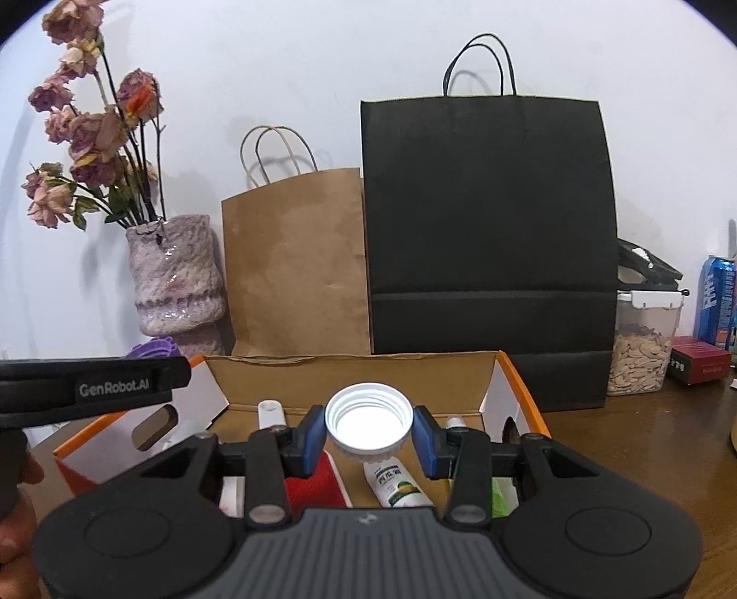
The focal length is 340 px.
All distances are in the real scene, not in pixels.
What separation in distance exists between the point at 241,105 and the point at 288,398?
430mm

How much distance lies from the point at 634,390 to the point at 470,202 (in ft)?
0.965

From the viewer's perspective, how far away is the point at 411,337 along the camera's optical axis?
33.8cm

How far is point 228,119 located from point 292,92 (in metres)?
0.109

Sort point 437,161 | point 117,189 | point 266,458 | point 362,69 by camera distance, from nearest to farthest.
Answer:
point 266,458 → point 437,161 → point 117,189 → point 362,69

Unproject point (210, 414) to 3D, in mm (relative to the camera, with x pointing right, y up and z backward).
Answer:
(-179, -92, -350)

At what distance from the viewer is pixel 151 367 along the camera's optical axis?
0.116 m

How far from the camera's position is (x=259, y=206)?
0.397m

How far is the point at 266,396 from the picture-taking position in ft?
1.231

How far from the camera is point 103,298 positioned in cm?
56.6

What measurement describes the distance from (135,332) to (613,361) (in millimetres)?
784

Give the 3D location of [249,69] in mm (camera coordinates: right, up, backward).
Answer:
(-184, 403, -384)

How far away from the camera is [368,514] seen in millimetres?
56

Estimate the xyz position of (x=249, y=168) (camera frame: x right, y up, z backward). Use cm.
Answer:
(-17.4, 23.8, -43.3)

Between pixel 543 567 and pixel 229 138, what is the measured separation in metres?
0.560

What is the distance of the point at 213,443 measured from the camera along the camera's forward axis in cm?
8.3

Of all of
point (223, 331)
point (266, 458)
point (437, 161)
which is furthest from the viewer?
point (223, 331)

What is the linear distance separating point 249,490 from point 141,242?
16.60 inches

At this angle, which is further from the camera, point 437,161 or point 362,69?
point 362,69

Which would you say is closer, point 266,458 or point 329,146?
point 266,458

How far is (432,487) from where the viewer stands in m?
0.243

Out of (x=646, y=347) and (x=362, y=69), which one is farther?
(x=362, y=69)

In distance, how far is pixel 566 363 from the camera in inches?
12.19
